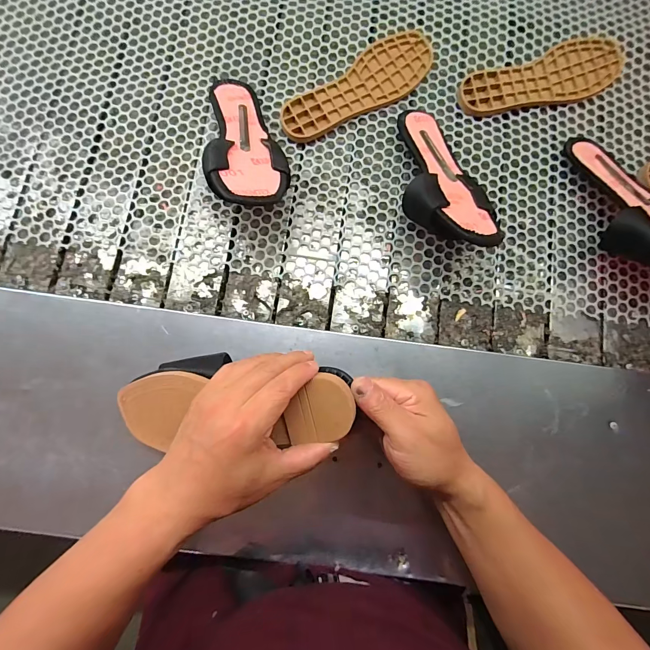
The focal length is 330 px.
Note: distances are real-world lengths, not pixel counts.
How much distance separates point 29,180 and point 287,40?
381 millimetres

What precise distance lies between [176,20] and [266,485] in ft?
1.933

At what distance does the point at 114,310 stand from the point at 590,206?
0.592 metres

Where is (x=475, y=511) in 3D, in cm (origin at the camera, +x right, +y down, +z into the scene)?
(12.0, 14.8, 26.1)

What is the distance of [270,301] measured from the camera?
0.397 metres

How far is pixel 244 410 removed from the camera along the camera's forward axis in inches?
8.68

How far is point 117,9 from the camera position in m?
0.445

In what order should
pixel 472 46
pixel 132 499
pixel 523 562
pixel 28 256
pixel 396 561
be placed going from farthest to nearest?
pixel 472 46
pixel 28 256
pixel 396 561
pixel 523 562
pixel 132 499

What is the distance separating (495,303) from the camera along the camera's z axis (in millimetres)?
406

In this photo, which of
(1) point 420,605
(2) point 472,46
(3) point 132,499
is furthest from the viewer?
(2) point 472,46

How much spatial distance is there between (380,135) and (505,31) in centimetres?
23.8

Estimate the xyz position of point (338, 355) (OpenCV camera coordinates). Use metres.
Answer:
(0.014, 0.033, 0.361)

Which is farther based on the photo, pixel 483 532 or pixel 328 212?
pixel 328 212

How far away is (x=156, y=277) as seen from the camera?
0.397m

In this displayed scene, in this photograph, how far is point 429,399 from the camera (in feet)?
0.875

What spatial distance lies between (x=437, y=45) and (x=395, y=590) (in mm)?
655

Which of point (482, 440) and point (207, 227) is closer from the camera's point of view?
point (482, 440)

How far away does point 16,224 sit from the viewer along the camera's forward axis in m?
0.400

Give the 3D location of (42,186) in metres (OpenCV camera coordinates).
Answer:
(-0.350, -0.172, 0.408)

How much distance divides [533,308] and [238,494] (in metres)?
0.386

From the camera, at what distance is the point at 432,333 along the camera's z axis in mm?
396

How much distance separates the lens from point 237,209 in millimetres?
409
